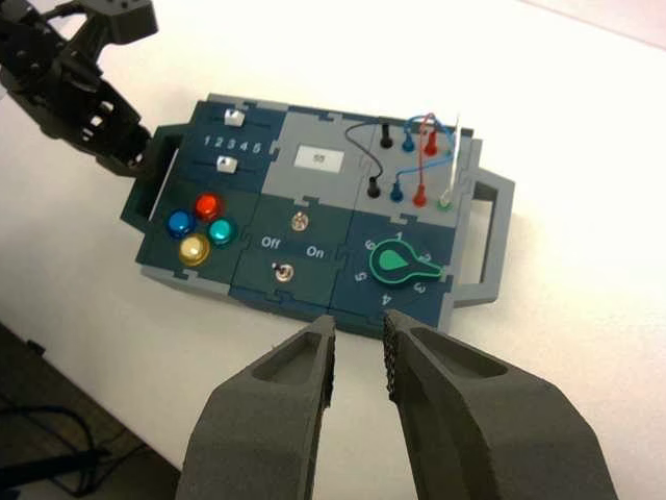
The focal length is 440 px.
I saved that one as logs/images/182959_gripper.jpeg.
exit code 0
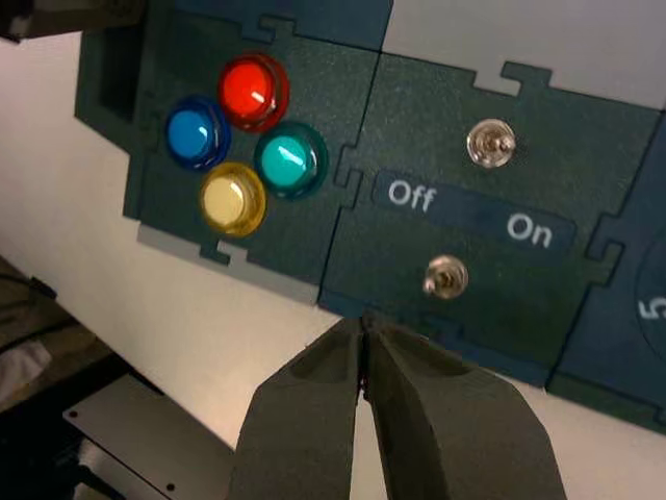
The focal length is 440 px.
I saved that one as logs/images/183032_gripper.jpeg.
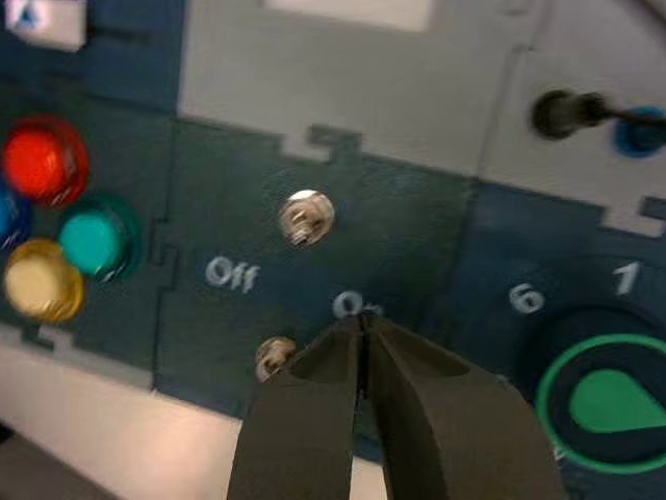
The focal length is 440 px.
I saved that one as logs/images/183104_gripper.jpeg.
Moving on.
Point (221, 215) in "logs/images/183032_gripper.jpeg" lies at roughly 8in from the camera.
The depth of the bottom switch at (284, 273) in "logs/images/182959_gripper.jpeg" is 17in.
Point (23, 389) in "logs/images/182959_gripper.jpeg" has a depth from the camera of 49in.
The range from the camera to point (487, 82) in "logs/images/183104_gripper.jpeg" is 5in.
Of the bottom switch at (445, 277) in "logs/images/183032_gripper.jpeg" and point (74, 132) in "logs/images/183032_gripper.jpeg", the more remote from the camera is point (74, 132) in "logs/images/183032_gripper.jpeg".
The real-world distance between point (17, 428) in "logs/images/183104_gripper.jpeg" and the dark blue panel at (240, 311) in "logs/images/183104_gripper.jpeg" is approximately 11in.
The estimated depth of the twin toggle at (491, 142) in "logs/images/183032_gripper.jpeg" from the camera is 6in.
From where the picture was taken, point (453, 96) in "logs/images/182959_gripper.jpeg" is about 22in away.
